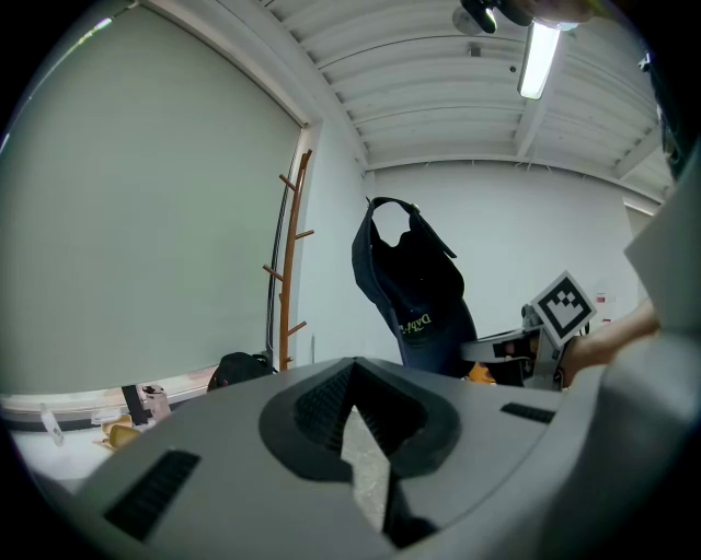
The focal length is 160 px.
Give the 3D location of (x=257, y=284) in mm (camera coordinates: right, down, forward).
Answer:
(-590, 31, 962)

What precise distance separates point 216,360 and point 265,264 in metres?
0.653

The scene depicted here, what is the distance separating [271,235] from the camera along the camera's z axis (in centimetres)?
101.4

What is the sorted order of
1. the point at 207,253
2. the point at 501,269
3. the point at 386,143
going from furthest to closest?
the point at 386,143 > the point at 501,269 > the point at 207,253

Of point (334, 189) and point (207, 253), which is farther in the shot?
point (334, 189)

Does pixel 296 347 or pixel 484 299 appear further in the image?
pixel 484 299

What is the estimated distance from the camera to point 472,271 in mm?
1351

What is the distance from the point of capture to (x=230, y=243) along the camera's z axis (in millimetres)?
778

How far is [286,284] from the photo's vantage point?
1.916 ft

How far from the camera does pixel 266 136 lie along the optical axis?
829mm

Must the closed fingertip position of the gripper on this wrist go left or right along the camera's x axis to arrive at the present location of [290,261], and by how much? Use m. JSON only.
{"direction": "left", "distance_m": 0.233}

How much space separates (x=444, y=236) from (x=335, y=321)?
4.284 feet

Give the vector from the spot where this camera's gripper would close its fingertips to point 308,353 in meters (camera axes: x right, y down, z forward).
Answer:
(-0.313, 0.470, 0.980)

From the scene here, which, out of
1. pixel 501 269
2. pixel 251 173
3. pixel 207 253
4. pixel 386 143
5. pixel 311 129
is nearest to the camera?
pixel 207 253

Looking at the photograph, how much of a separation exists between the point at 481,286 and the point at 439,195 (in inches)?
39.55

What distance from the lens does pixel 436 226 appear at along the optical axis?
1.502m

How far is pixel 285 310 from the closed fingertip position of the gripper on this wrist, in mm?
539

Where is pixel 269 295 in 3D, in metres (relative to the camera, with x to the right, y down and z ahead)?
(-0.552, 0.108, 1.050)

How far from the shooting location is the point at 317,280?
1150 mm

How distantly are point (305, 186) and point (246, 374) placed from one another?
1.158m

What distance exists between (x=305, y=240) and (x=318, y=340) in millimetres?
737

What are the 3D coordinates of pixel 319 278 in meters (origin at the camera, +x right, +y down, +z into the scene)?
(-0.231, -0.012, 1.169)

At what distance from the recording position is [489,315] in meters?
1.260

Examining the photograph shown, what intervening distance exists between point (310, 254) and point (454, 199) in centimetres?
151.8

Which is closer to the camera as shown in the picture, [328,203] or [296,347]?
[296,347]

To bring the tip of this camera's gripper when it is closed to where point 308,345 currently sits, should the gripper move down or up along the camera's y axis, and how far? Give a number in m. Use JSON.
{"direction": "down", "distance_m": 0.403}

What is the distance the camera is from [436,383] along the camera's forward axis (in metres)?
0.068
